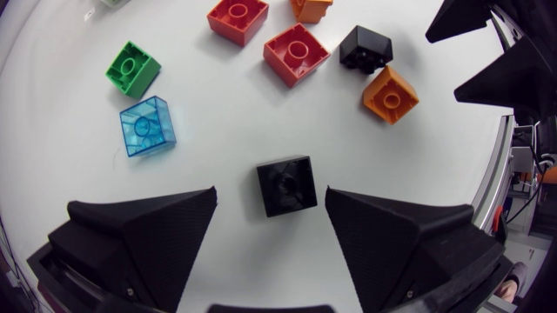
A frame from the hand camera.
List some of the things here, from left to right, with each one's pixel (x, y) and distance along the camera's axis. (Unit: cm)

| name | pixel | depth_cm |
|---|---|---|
| green toy block | [133, 69] | 10.7 |
| translucent blue toy block | [146, 126] | 10.8 |
| red toy block | [238, 21] | 11.8 |
| black toy block | [287, 186] | 11.4 |
| red toy block | [293, 54] | 12.7 |
| black toy block | [367, 50] | 11.3 |
| orange toy block | [389, 96] | 12.6 |

